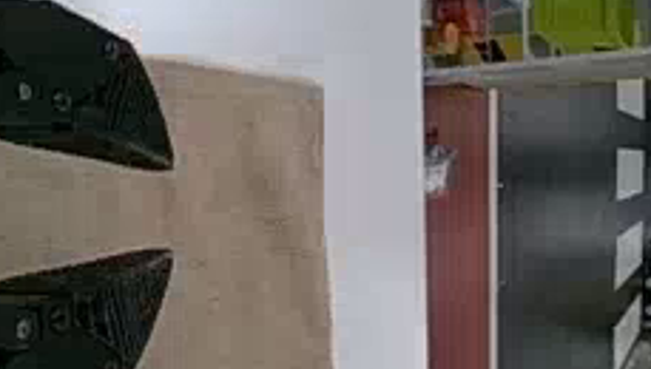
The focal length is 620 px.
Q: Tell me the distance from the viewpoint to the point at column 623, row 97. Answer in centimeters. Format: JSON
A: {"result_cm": 654.5}
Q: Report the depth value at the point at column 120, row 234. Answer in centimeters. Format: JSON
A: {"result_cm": 33.5}
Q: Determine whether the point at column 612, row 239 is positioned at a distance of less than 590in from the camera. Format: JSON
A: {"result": true}
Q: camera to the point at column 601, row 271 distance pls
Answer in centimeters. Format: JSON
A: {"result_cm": 555.3}
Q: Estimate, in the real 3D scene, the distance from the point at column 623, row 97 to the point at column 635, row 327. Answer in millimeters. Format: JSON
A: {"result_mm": 3048}
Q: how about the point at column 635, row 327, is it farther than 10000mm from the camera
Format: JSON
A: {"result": false}
